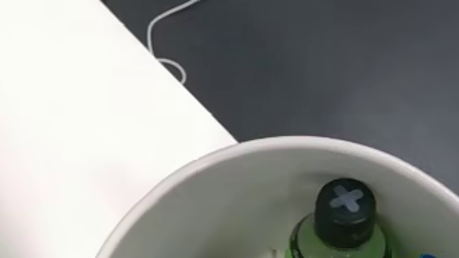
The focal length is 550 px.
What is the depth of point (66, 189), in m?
0.526
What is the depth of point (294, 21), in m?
1.362
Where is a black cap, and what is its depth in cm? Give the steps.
Position in the image: (343, 213)
Edge pixels: (342, 248), (348, 179)
Apparent span = sqrt((348 - 342)^2 + (248 - 179)^2) = 69 px
Actual span ≈ 3.6 cm
Distance from the camera = focal length * actual span / apparent span = 550 * 3.6 / 69 = 28.7 cm
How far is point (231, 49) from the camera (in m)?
1.357
